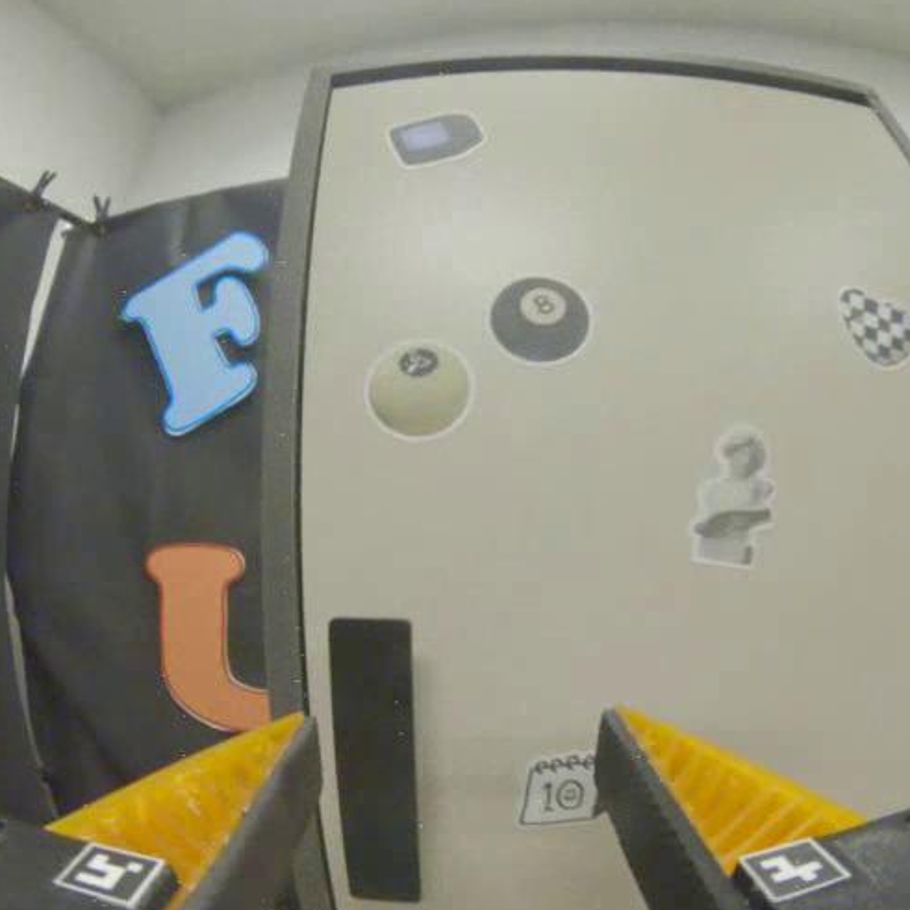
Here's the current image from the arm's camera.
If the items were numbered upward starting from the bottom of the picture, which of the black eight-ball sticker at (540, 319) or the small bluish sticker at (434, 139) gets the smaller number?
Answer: the black eight-ball sticker
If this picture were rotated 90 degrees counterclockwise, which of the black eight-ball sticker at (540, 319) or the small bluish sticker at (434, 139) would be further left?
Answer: the small bluish sticker
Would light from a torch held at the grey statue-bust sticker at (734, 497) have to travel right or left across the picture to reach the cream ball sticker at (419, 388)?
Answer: left
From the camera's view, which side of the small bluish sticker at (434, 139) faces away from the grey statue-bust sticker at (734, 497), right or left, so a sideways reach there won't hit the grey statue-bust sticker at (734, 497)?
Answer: left
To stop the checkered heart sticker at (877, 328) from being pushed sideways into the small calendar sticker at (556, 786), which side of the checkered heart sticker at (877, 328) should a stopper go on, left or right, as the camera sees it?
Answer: left
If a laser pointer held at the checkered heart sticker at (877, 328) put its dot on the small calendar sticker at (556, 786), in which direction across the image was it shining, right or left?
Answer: left
